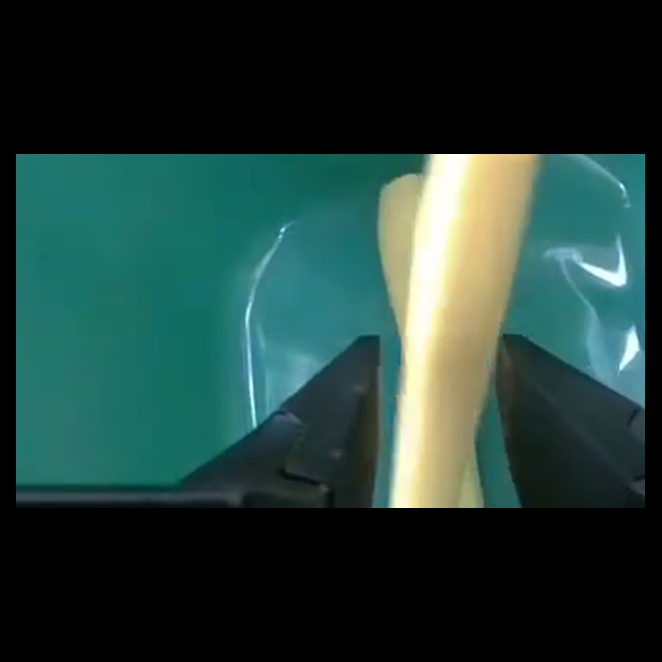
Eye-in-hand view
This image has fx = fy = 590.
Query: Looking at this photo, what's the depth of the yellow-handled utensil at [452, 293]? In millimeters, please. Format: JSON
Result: {"result_mm": 100}
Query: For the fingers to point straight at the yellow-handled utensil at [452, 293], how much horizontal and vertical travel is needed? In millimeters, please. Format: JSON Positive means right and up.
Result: {"right_mm": 0, "up_mm": 16}
